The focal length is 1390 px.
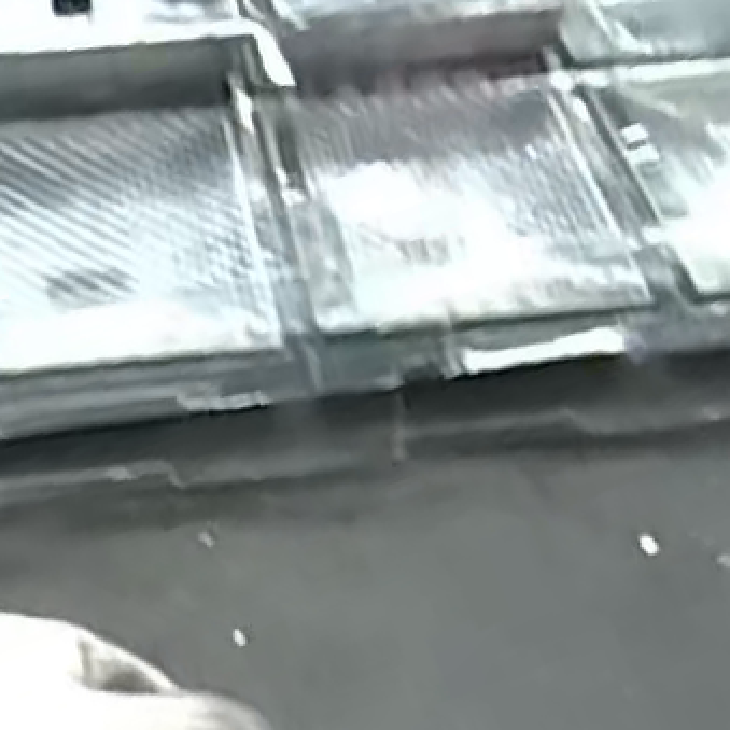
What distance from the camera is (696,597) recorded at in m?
0.512

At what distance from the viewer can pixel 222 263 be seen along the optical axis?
54.6 centimetres

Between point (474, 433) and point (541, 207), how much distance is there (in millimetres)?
110

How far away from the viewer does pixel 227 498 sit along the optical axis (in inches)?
20.07

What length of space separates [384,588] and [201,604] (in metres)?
0.066

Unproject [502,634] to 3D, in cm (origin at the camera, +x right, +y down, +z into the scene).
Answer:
(4.8, 9.4, 49.7)

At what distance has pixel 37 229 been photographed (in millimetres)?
549

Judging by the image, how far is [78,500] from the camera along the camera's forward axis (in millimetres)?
506

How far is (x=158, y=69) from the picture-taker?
1.914ft

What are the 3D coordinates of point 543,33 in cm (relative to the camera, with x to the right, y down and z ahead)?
(8.3, -15.5, 64.4)

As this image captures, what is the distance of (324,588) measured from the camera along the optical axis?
19.55 inches

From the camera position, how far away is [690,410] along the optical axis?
54.7 cm

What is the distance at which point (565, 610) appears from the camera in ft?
1.654

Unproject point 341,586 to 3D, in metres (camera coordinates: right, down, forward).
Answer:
(-0.009, 0.078, 0.499)

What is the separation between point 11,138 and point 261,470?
18.1cm
